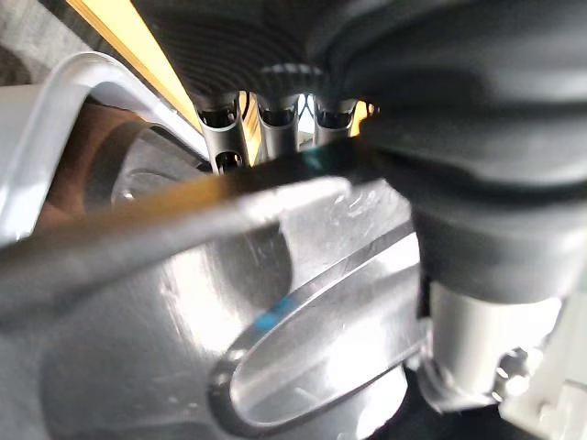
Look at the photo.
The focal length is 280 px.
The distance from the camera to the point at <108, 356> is 7.6 cm.
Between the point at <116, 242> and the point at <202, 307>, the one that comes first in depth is the point at <116, 242>.
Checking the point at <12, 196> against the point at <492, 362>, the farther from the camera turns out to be the point at <12, 196>.
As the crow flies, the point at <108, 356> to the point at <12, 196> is 24.8 cm.
